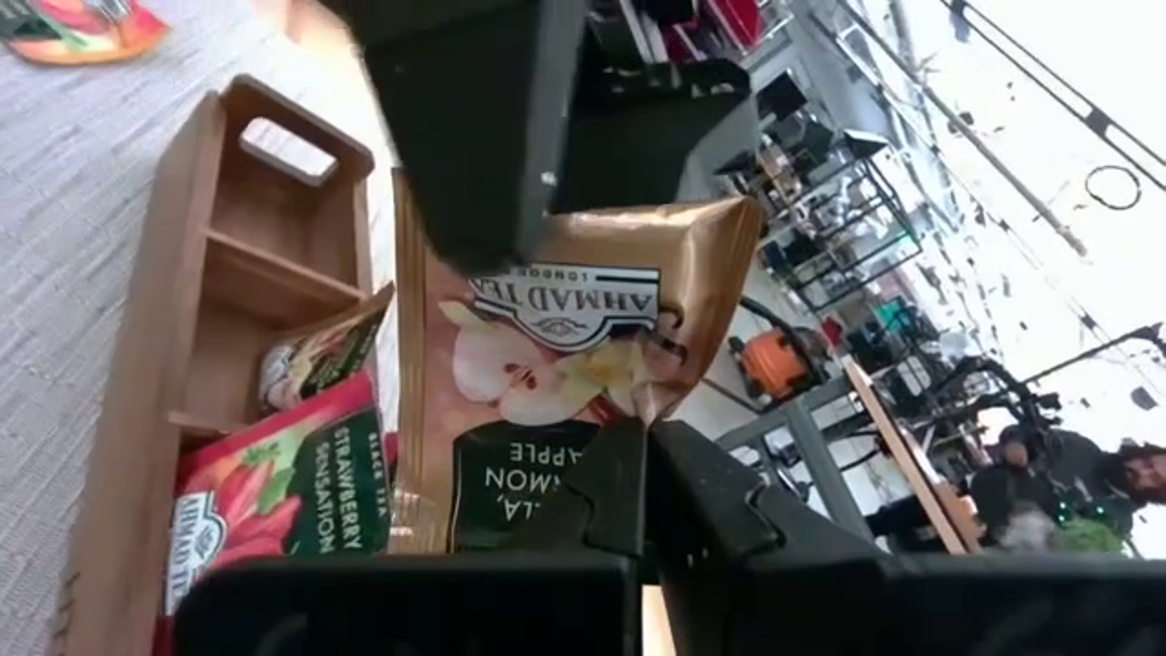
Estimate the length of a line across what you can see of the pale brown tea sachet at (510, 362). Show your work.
Physical size ≈ 5.6 cm
Endpoints: (401, 361), (707, 364)
Apparent size = √((707 − 401)² + (364 − 361)²) = 306 px
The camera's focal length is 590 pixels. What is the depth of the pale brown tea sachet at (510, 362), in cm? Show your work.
Distance = focal length × physical size / apparent size = 590 × 5.6 / 306 = 10.8 cm
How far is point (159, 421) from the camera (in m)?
0.168
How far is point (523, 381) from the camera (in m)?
0.108
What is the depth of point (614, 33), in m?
0.140
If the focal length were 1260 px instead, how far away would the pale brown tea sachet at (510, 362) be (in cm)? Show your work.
Distance = focal length × physical size / apparent size = 1260 × 5.6 / 306 = 23.1 cm
